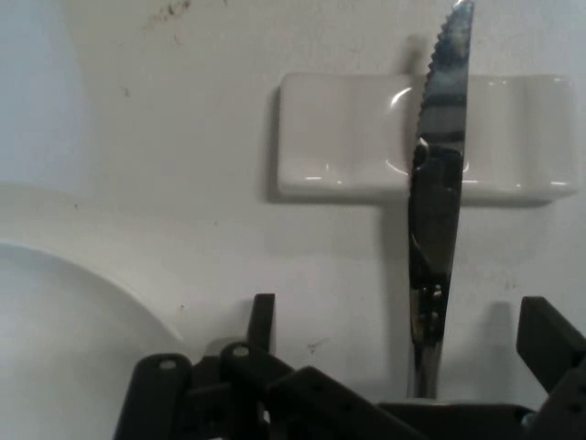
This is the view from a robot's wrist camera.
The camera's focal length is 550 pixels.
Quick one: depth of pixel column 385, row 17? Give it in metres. It's roughly 0.211 m from the lens.
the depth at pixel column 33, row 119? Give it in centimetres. The depth is 21.0 cm.
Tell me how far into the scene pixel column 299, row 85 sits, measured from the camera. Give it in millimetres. Close to 197 mm.
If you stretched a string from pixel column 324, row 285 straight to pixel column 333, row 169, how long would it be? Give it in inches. My estimate is 1.8 in.
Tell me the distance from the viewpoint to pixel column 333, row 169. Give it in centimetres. 19.4 cm or so.
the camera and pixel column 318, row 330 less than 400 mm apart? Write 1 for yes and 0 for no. 1
